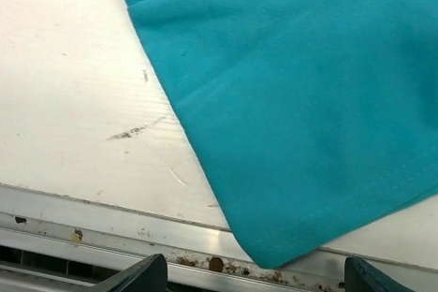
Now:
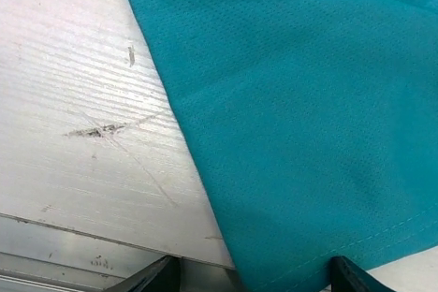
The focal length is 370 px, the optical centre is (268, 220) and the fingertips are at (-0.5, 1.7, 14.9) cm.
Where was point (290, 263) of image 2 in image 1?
[274, 226]
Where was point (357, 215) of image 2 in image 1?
[330, 181]
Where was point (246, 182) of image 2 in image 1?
[232, 161]
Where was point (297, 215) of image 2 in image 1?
[276, 185]
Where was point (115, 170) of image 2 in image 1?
[141, 160]
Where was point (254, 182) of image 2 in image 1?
[238, 160]
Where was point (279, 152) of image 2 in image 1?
[257, 133]
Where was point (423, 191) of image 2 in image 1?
[393, 151]
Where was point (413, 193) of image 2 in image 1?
[382, 154]
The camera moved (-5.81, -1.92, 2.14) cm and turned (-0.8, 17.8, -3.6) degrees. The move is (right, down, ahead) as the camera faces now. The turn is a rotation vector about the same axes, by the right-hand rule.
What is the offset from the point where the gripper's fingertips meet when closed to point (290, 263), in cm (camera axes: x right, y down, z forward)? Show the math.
In image 1: (274, 226)
Lens distortion: small
With the camera's turn undone = (274, 226) rotated by (0.8, -17.8, 3.6) degrees = (156, 218)
Disparity in x = 156 - 290 = -134 px
Pixels from centre = 156 - 268 = -112 px
Depth = (focal length * move right - pixels from centre * move ahead) / disparity = (370 * (-5.81) - (-112) * 2.14) / (-134) = (-2149.7 - (-239.68)) / (-134) = -1910.02 / (-134) = 14.3 cm
Right of the camera = (x - centre x) * depth / focal length = (290 - 268) * 14.3 / 370 = 0.9 cm
Down from the camera = (y - centre y) * depth / focal length = (263 - 220) * 14.3 / 370 = 1.7 cm
Offset = (right, down, depth) - fingertips = (0.9, 1.7, 14.3) - (-0.5, 1.7, 14.9) = (1.4, 0.0, -0.6) cm
Between the fingers? yes
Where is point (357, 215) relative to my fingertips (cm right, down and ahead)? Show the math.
In image 1: (330, 181)
Lens distortion: small
With the camera's turn undone = (330, 181) rotated by (0.8, -17.8, 3.6) degrees = (217, 176)
Disparity in x = 217 - 357 = -140 px
Pixels from centre = 217 - 268 = -51 px
Depth = (focal length * move right - pixels from centre * move ahead) / disparity = (370 * (-5.81) - (-51) * 2.14) / (-140) = (-2149.7 - (-109.14)) / (-140) = -2040.56 / (-140) = 14.6 cm
Right of the camera = (x - centre x) * depth / focal length = (357 - 268) * 14.6 / 370 = 3.5 cm
Down from the camera = (y - centre y) * depth / focal length = (215 - 220) * 14.6 / 370 = -0.2 cm
Offset = (right, down, depth) - fingertips = (3.5, -0.2, 14.6) - (-0.5, 1.7, 14.9) = (4.0, -1.9, -0.3) cm
Between the fingers? maybe
